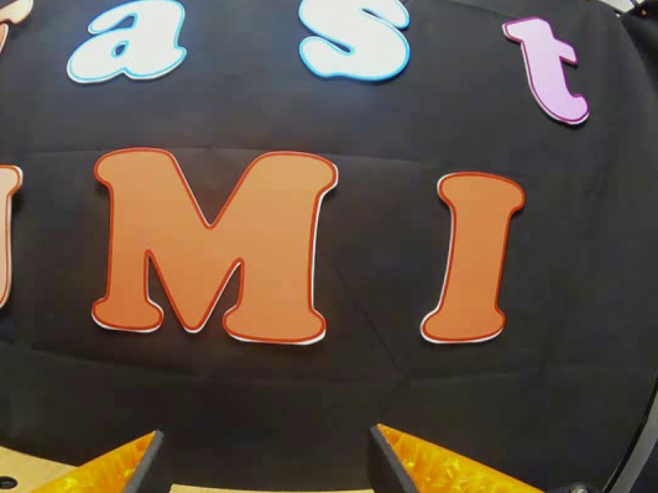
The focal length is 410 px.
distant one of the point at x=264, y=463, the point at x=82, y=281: The point at x=264, y=463.
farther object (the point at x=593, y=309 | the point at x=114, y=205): The point at x=593, y=309.
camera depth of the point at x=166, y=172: 496 millimeters.
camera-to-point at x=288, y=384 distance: 561 millimeters.
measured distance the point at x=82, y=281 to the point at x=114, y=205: 139 millimeters.
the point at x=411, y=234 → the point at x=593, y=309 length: 426 millimeters.
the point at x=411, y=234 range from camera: 559 millimeters.
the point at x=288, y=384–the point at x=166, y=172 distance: 395 millimeters.
